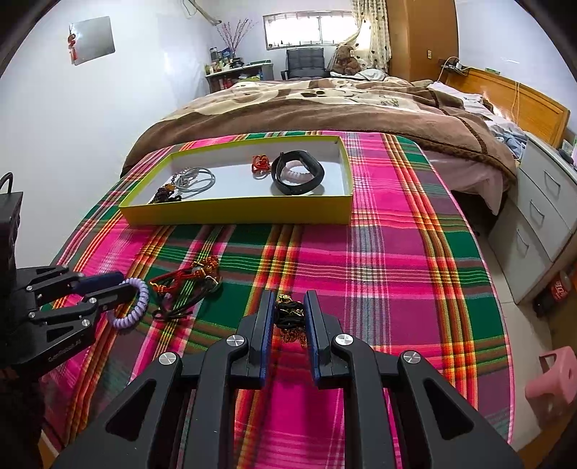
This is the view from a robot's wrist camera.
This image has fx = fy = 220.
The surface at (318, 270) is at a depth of 17.3 cm.
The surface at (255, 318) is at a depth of 8.9 cm.
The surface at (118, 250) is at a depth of 21.6 cm.
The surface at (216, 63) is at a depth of 200.7 cm.
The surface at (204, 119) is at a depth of 75.4 cm.
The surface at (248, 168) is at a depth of 29.8 cm.
